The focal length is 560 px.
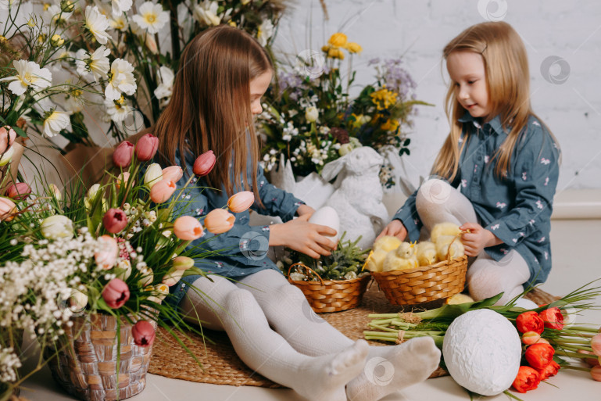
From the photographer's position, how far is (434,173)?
5.31ft

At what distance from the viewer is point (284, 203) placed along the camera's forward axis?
151cm

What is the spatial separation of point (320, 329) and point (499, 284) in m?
0.51

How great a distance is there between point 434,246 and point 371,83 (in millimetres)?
1096

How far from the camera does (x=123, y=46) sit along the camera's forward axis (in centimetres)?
161

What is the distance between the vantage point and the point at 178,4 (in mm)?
1693

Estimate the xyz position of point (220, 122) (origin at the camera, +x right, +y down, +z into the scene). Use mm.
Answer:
(-187, -182, 1292)

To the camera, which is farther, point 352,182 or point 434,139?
point 434,139

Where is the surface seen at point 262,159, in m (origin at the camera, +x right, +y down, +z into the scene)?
(-0.12, -0.13, 1.71)

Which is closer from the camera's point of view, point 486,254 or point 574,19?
point 486,254

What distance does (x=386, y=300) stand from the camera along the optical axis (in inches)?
57.8

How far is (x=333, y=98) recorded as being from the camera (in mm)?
1678

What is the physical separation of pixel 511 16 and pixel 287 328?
5.55 feet

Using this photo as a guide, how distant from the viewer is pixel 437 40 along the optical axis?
219 centimetres

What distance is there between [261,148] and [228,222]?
2.98 ft

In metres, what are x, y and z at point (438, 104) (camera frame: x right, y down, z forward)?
(0.56, -0.39, 2.27)

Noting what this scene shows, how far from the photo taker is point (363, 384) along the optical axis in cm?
92

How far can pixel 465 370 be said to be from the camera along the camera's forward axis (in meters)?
0.94

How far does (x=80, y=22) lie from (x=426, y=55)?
143cm

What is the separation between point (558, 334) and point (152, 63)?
1.24 metres

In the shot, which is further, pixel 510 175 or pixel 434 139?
pixel 434 139

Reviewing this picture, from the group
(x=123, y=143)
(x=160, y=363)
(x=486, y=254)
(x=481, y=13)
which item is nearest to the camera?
(x=123, y=143)

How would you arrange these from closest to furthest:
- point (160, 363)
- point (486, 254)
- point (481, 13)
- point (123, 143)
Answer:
point (123, 143)
point (160, 363)
point (486, 254)
point (481, 13)
